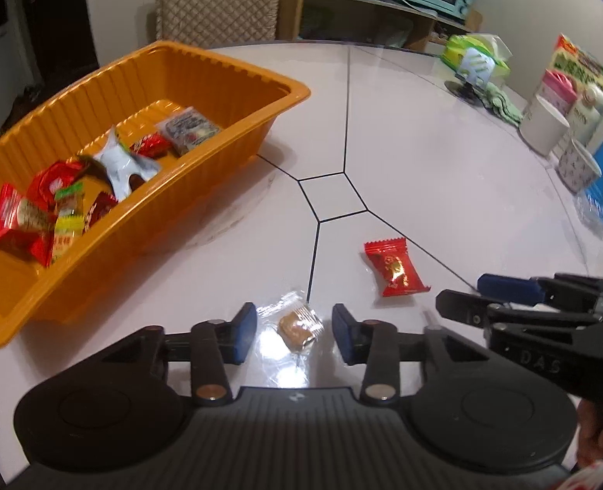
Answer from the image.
(1) Which of these two is further from the camera: point column 489, row 35, the red wrapped candy located at column 395, row 267?
(1) the red wrapped candy located at column 395, row 267 (2) point column 489, row 35
Solution: (2) point column 489, row 35
(2) quick q: the orange tray located at column 242, row 121 under 3 inches from the cam?
(1) No (2) Yes
Solution: (1) No
(3) What's the z-distance of point column 413, row 238 from the camera?
(1) 17 inches (2) 9 inches (3) 34 inches (4) 5 inches
Solution: (2) 9 inches
(4) Compute the depth difference, point column 327, row 235 minus point column 477, row 349.
(1) 9 inches (2) 14 inches (3) 6 inches (4) 4 inches
Solution: (3) 6 inches
(5) Relative to the camera, is point column 170, row 402 nearer than point column 87, row 160?
(1) Yes (2) No
Solution: (1) Yes
